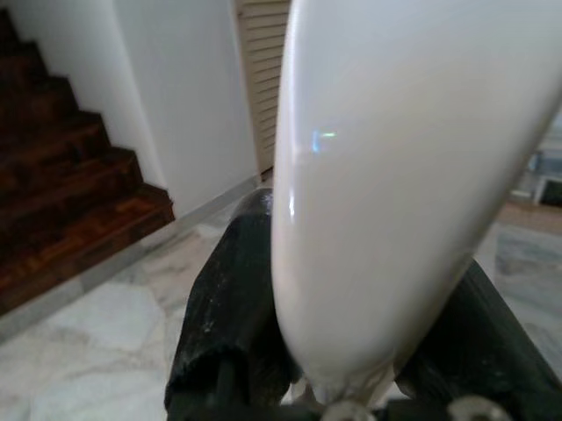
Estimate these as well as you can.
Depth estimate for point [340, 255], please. 2.5 inches
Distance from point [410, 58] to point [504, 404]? 2.4 inches
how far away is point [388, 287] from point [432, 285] 0.3 inches
